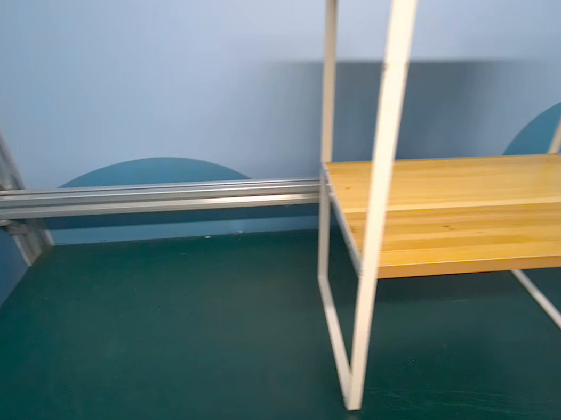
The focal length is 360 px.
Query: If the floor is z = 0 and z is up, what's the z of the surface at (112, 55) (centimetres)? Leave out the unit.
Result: 23.3
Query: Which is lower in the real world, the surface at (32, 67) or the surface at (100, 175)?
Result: surface at (100, 175)
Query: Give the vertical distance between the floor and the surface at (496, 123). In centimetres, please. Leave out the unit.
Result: 12.8
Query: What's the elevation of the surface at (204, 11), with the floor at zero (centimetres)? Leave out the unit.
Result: 27.6
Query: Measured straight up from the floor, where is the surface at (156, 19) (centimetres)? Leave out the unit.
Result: 26.9
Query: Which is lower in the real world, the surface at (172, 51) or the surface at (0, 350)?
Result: surface at (0, 350)
